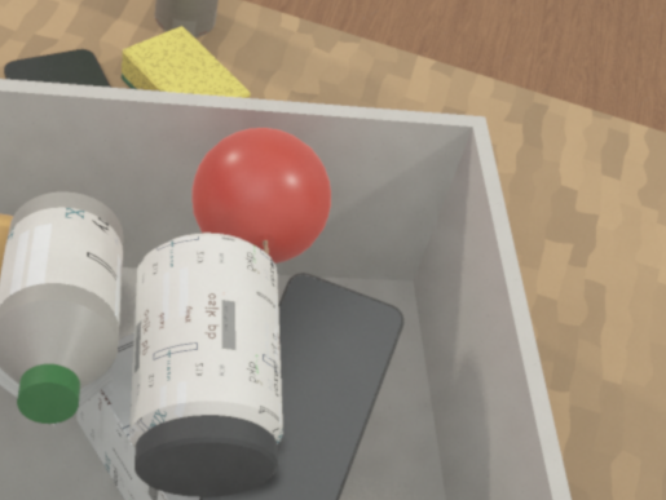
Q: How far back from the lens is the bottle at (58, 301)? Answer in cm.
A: Approximately 58.1cm.
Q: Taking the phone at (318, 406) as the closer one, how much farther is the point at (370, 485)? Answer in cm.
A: 10.2cm more distance.
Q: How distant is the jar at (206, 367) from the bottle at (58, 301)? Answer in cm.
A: Looks like 8.2cm.
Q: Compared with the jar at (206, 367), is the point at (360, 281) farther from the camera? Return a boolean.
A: true
